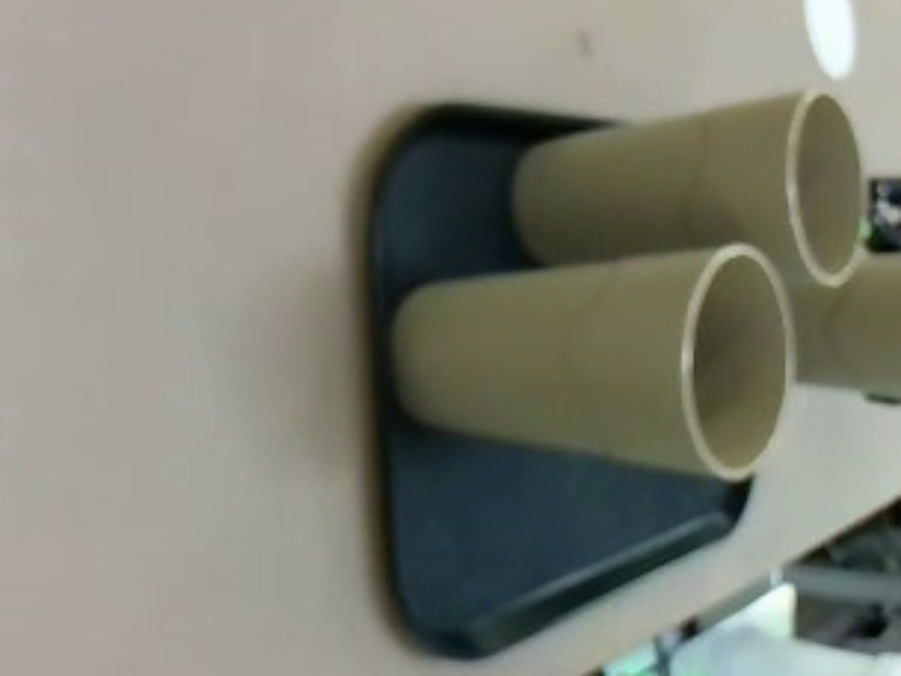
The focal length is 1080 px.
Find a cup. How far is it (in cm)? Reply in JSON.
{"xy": [650, 360], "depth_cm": 37.2}
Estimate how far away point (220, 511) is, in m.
0.407
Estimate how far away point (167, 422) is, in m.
0.388
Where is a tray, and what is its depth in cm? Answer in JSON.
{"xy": [505, 535], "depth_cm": 53.7}
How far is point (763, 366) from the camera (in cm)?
43.3
